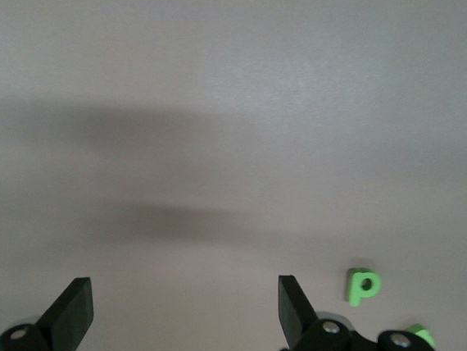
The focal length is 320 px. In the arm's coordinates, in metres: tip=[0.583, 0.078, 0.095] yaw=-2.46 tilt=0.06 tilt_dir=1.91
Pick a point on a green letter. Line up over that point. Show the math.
Green letter: at (364, 284)
Where the gripper would land: (194, 216)
Error right in the image: about 0.146 m
Error up in the image: about -0.063 m
Image right, in the arm's axes = (cos(yaw), sin(yaw)) = (cos(-2.46), sin(-2.46)) = (-0.777, -0.630)
Image up, in the arm's axes = (-sin(yaw), cos(yaw)) = (0.630, -0.777)
Move = error right * image right + error up * image up = 0.146 * (-0.777, -0.630) + (-0.063) * (0.630, -0.777) = (-0.153, -0.043) m
Goal = tip + move = (0.583, 0.078) + (-0.153, -0.043) = (0.430, 0.035) m
Length of the move = sqrt((-0.153)^2 + (-0.043)^2) = 0.159 m
Lined up to begin with (within 0.02 m)? 0.159 >= 0.02, so no
